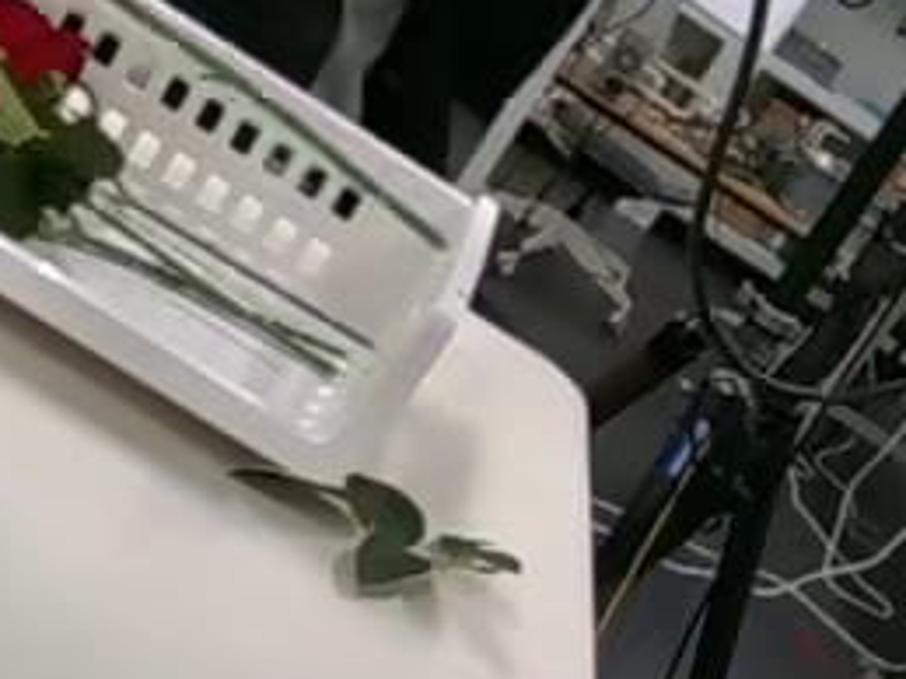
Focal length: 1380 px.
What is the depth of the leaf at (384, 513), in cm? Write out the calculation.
Actual size ≈ 4.3 cm
Opposite edges: (348, 495), (423, 533)
Size in the image = √((423 − 348)² + (533 − 495)²) = 84 px
Distance = focal length × actual size ÷ size in the image = 1380 × 4.3 ÷ 84 = 70.6 cm
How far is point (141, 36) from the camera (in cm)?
83.7
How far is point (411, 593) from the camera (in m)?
0.66
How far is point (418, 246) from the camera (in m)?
0.86
